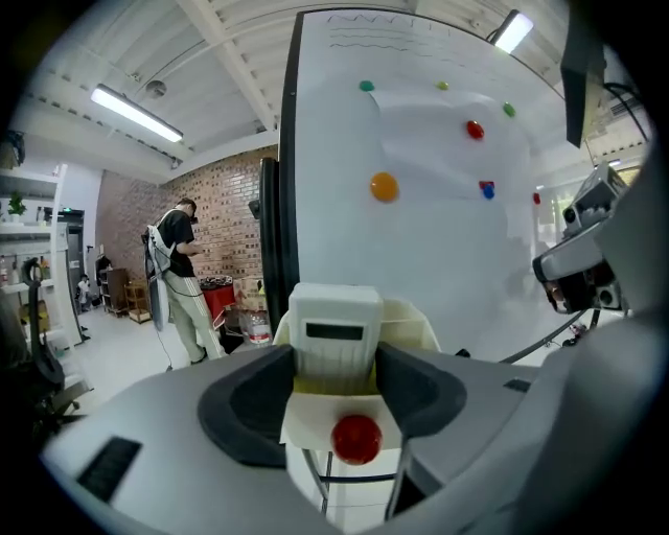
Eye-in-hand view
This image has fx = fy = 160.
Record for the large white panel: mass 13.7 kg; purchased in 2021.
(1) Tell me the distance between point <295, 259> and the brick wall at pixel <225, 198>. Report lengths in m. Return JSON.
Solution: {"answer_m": 2.37}
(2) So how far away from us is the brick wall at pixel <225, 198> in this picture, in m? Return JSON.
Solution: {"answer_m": 1.80}
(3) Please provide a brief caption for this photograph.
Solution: Robotic gripper facing a whiteboard
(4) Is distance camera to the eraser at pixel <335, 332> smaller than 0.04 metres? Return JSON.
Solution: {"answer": false}
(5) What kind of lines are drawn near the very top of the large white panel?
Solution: Zigzag and wavy lines
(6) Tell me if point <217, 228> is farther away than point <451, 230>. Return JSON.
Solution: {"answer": true}
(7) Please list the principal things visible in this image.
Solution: Gripper, whiteboard, round magnets, person, shelves, brick wall
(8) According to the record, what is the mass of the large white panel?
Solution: The recorded mass of the large white panel is 13.7 kg.
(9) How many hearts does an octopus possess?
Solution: Three hearts
